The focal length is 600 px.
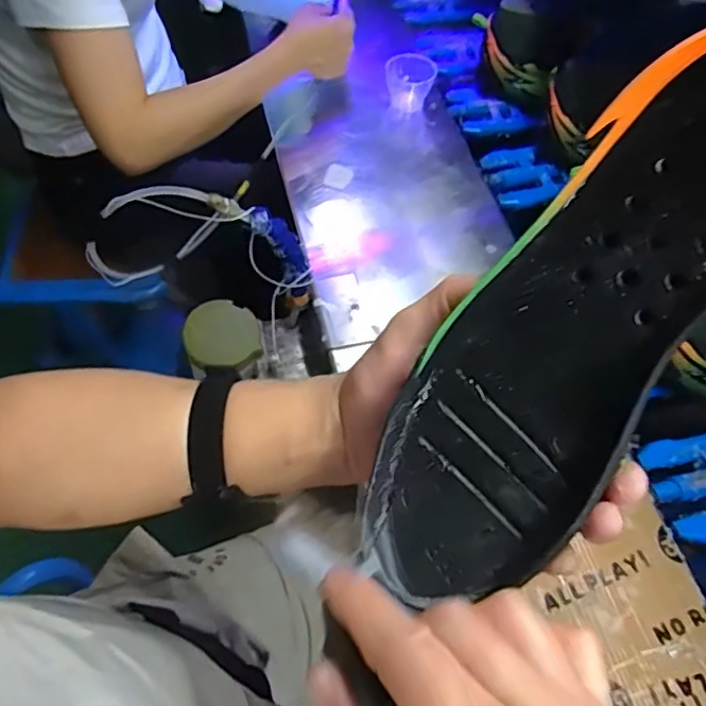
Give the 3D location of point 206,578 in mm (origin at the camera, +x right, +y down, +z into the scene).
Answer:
(-141, 215, 579)

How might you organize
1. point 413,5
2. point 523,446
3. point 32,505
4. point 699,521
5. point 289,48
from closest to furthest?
1. point 523,446
2. point 32,505
3. point 699,521
4. point 289,48
5. point 413,5

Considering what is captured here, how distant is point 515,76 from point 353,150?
268mm

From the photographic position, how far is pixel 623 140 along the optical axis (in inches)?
10.15

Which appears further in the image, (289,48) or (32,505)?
(289,48)

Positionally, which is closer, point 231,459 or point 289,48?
point 231,459

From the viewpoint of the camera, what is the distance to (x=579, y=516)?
0.798ft

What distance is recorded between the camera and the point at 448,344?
0.299 meters

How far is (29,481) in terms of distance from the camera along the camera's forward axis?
337 millimetres

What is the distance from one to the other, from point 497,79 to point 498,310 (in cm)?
70.1

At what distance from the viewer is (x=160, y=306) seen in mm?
958

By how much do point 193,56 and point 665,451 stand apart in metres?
0.929

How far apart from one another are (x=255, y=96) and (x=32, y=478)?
1.749 feet

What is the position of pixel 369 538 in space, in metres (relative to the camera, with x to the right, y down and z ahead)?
(0.008, 0.088, 0.288)

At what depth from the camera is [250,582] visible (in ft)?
1.957

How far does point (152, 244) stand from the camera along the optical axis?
2.975 feet

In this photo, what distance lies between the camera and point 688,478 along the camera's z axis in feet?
1.919

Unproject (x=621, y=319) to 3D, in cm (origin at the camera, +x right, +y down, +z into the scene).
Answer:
(11.3, -1.4, 25.7)

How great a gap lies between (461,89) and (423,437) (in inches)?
30.40

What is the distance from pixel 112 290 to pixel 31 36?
37.6cm

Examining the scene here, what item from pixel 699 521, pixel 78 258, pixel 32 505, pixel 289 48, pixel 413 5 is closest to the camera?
pixel 32 505

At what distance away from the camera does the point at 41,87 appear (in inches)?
28.54

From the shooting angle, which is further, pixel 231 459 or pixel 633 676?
pixel 633 676
